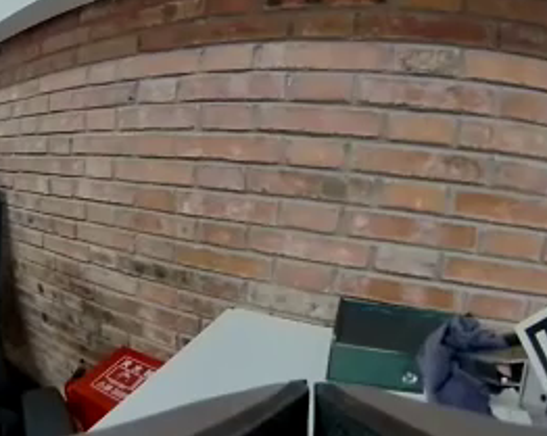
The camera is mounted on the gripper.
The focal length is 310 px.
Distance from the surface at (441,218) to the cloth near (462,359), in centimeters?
approximately 26.4 centimeters
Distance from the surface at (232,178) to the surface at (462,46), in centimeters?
approximately 48.4 centimeters
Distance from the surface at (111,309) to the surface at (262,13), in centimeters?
approximately 83.6 centimeters
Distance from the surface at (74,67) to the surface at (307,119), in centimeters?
approximately 68.1 centimeters
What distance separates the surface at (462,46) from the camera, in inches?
approximately 17.1 inches
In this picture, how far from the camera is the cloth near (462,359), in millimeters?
approximately 300 millimeters
